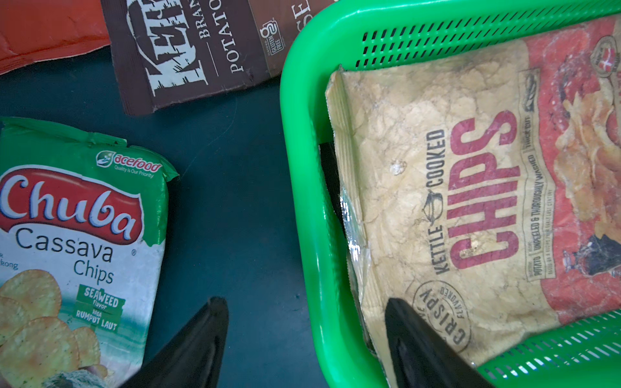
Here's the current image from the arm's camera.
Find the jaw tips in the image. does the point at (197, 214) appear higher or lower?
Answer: Higher
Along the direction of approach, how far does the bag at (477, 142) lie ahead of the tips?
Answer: Roughly 0.087 m
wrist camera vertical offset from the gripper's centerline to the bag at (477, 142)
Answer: 0.046 m up
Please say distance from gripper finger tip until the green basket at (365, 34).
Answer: Roughly 0.177 m
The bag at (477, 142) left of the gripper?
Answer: No
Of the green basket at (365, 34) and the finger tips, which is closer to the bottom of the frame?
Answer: The finger tips
